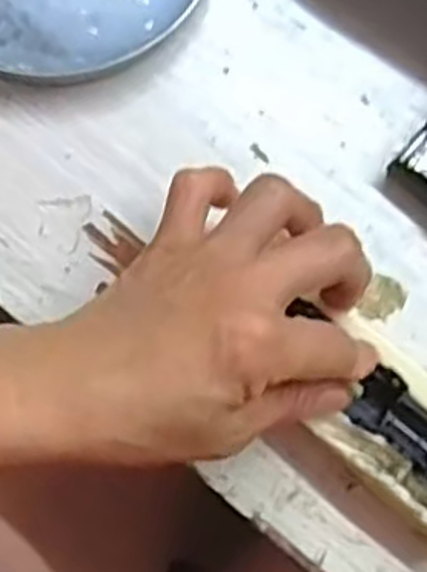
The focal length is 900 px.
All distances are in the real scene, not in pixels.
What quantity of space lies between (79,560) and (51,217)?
203 mm

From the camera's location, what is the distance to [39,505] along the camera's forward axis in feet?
1.546

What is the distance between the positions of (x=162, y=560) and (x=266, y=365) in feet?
0.797

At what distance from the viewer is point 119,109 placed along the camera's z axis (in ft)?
1.227

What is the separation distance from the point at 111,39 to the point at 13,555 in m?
0.265

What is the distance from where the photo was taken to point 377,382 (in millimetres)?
341

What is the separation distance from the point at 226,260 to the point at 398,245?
103 mm

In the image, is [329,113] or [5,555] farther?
[5,555]

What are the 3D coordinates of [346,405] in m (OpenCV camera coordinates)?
(0.047, 0.042, 0.333)

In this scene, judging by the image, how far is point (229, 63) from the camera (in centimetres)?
38.2

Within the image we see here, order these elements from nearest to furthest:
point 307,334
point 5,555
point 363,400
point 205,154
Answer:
point 307,334, point 363,400, point 205,154, point 5,555

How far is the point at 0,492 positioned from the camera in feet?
1.531

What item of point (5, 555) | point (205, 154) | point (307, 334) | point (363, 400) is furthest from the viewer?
point (5, 555)

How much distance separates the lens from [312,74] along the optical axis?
38.6 cm

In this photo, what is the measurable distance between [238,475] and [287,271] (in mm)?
95

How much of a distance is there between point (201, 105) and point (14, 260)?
103 mm

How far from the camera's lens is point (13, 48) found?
37.3 cm

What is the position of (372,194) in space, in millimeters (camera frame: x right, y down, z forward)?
(66, -38, 377)

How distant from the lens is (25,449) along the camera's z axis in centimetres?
27.7

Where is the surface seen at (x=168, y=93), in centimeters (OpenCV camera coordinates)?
(-1.9, -8.2, 37.7)

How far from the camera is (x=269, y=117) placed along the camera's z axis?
0.380 meters

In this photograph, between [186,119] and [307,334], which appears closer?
[307,334]

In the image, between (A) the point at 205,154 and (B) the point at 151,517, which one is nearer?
(A) the point at 205,154
